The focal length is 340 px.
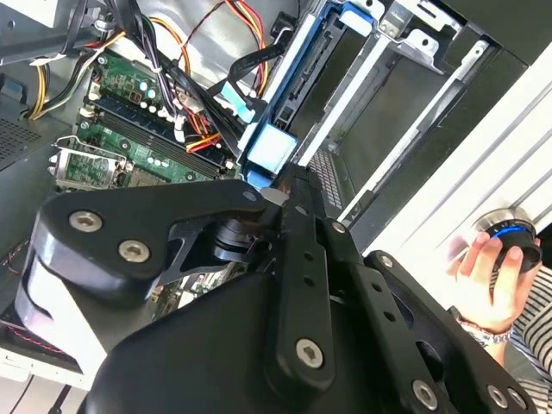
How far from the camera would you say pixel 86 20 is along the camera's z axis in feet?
0.882

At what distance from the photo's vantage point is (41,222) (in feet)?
0.217

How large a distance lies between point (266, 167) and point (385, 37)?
0.098m

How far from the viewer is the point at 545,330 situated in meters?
0.615

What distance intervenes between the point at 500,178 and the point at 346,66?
0.302 meters

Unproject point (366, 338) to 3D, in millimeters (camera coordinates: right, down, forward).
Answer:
(21, 31, 79)

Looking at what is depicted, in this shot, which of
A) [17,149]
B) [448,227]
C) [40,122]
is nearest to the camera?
[17,149]

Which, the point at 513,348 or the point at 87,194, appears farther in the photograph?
the point at 513,348

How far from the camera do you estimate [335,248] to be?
4.41 inches

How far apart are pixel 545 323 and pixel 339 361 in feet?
2.466

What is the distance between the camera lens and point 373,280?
0.095 meters

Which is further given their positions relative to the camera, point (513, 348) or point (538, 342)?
point (513, 348)

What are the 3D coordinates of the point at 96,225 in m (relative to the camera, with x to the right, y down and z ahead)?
(-0.037, 0.004, 0.071)

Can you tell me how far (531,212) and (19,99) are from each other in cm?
59.1

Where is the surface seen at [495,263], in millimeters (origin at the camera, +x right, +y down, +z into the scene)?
(253, 66, 388)

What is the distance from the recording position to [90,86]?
1.074 ft

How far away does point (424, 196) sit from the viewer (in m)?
0.405

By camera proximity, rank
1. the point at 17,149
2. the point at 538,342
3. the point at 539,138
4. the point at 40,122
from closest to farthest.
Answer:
the point at 17,149, the point at 40,122, the point at 539,138, the point at 538,342

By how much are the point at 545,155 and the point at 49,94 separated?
0.530 metres

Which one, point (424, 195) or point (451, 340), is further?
point (424, 195)

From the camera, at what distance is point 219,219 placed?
100mm

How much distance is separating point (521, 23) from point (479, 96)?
3.4 cm

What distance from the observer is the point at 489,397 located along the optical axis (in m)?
0.077
